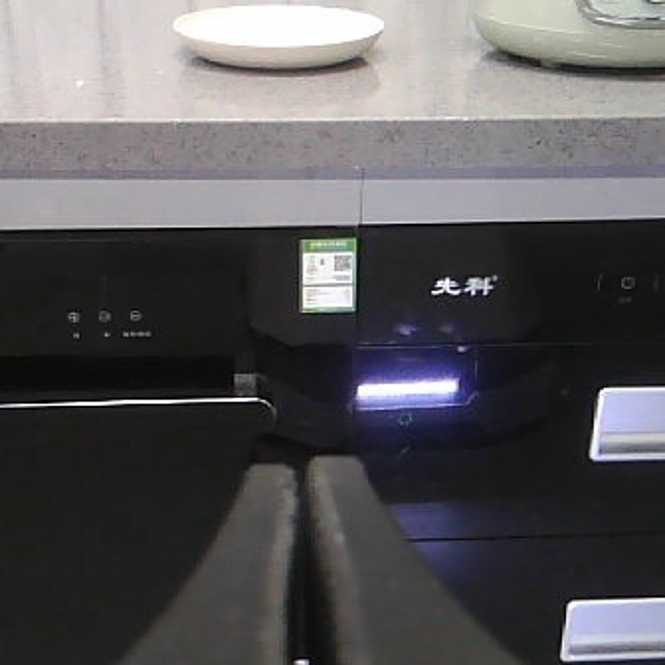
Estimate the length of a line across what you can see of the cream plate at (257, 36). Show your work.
Physical span ≈ 17.2 cm
Edges: (181, 36), (377, 36)
Apparent span = 377 - 181 = 196 px
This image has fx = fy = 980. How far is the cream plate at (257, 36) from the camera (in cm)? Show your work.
Distance from the camera = focal length · physical span / apparent span = 980 · 17.2 / 196 = 86.0 cm
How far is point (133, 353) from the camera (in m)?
0.80
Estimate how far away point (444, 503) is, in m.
0.88
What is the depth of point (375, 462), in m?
0.86
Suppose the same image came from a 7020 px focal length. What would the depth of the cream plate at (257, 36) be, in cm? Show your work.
Distance from the camera = focal length · physical span / apparent span = 7020 · 17.2 / 196 = 616.0 cm
